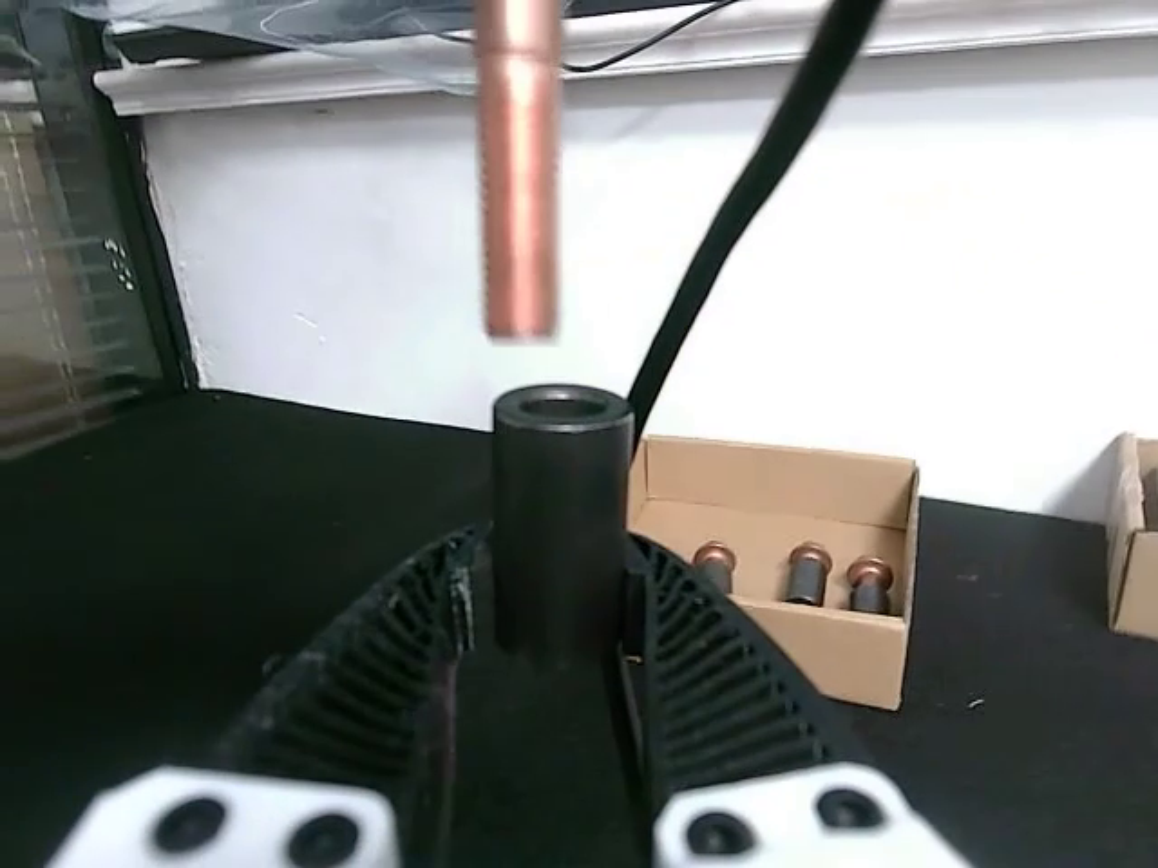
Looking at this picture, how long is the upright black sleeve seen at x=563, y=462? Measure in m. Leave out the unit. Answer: 0.043
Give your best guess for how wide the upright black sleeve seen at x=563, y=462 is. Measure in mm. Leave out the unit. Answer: 20
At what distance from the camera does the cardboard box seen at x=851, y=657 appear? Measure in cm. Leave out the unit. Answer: 33.3
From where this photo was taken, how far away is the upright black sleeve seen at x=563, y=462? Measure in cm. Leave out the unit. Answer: 11.8
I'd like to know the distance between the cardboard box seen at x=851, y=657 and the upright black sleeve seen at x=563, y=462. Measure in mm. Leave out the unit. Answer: 259
